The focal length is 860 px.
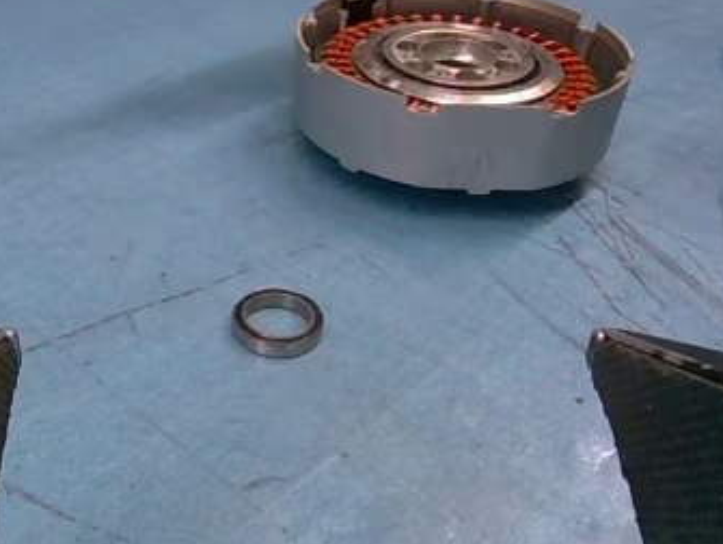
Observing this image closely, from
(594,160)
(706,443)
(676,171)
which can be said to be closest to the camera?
(706,443)

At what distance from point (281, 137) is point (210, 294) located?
0.274 ft

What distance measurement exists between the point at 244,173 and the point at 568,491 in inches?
5.11

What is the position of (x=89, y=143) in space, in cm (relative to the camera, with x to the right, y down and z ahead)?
(-8.3, -3.9, 25.3)

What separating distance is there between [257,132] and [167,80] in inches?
1.95

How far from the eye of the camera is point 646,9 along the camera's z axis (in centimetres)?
40.2

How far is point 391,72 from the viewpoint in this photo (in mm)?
246

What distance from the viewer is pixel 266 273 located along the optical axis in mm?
209

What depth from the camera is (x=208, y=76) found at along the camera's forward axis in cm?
30.1

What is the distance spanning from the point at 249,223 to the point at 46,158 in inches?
2.69

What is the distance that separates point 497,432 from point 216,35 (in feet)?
0.71

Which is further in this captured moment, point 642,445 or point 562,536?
point 562,536

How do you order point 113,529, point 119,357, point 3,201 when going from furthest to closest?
1. point 3,201
2. point 119,357
3. point 113,529

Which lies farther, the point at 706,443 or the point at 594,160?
the point at 594,160

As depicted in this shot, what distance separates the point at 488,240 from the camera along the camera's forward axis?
23.2 cm

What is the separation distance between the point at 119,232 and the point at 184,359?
0.05 meters

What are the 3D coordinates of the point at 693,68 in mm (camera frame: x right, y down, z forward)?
(124, -77, 345)

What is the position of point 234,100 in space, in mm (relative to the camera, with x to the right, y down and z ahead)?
(-43, -58, 286)

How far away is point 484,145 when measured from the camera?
22.6 centimetres

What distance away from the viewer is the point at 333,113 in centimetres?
23.5

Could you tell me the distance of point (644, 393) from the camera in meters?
0.10

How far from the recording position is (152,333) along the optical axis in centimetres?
18.6

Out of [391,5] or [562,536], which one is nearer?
[562,536]
